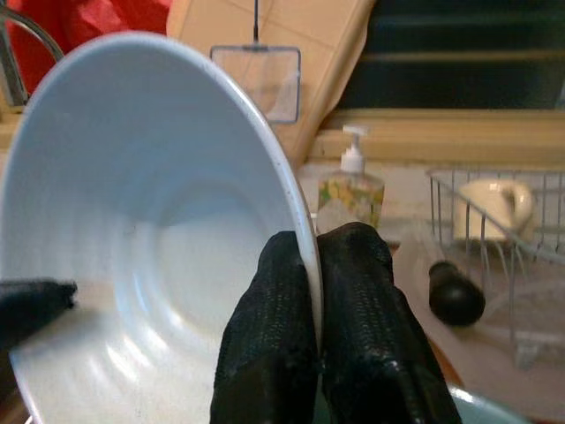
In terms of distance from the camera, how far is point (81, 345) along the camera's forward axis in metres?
0.166

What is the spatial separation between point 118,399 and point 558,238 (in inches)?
22.46

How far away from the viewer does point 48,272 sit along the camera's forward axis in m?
0.167

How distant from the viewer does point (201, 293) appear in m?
0.155

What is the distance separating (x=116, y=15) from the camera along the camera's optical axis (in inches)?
22.37

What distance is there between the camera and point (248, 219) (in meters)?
0.134

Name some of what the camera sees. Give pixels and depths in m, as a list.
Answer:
- bowl (133,221): 0.170 m

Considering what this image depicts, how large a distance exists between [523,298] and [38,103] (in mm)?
427

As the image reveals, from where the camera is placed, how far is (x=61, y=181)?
15.9 cm

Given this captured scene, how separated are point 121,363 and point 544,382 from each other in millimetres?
308

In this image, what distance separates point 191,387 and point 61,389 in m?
0.061

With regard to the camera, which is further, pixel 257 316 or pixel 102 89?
pixel 102 89

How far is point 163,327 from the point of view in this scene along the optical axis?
164 mm

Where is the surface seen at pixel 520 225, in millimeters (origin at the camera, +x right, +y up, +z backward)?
(259, -18, -385)

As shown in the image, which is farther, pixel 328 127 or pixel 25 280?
pixel 328 127

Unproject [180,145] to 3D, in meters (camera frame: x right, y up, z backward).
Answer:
(-0.041, 0.025, -0.141)

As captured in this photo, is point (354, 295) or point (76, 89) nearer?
point (354, 295)

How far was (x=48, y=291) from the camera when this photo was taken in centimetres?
15.1
